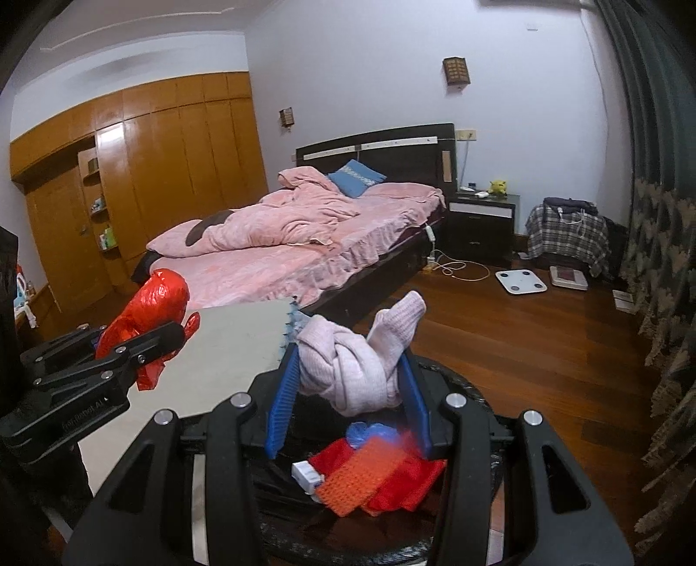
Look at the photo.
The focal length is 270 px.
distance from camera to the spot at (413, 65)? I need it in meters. Depth: 1.66 m.
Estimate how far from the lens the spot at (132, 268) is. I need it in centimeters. 246 cm.
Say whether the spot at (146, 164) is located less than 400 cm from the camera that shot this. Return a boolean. true
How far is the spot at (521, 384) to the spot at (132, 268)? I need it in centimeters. 376 cm
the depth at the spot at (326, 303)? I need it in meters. Depth: 1.15 m.
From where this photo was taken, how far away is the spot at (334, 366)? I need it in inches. 4 in.
